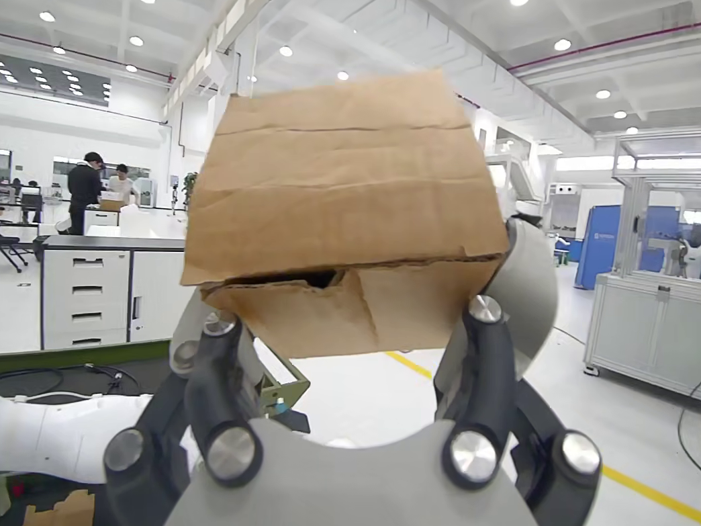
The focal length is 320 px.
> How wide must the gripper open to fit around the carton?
About 8.1 centimetres.
